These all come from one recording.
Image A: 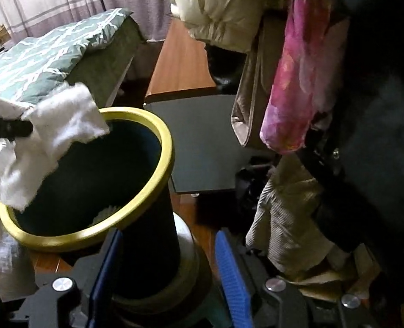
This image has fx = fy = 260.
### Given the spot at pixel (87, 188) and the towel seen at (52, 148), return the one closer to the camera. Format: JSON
{"answer": "towel seen at (52, 148)"}

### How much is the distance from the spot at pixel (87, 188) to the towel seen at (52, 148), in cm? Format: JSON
{"answer_cm": 20.0}

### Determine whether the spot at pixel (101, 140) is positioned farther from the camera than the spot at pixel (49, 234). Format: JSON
{"answer": true}

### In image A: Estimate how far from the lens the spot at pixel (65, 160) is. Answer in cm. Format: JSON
{"answer_cm": 36.4}

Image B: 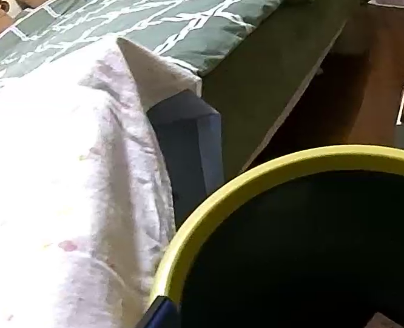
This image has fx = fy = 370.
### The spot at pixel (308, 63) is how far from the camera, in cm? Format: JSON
{"answer_cm": 130.3}

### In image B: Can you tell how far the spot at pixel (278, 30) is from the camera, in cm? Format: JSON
{"answer_cm": 109.5}

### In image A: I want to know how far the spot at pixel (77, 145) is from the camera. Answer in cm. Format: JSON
{"answer_cm": 36.7}

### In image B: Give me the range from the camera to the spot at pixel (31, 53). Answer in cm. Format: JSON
{"answer_cm": 154.6}

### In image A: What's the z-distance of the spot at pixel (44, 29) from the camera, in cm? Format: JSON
{"answer_cm": 244.6}

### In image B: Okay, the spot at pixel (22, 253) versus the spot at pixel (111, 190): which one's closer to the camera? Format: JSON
{"answer": "spot at pixel (22, 253)"}

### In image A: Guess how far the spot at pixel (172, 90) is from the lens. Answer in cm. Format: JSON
{"answer_cm": 63.8}

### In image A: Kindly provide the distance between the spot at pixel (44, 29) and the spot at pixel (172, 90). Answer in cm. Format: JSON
{"answer_cm": 295.3}

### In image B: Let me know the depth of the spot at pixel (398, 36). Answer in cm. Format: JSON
{"answer_cm": 200.0}

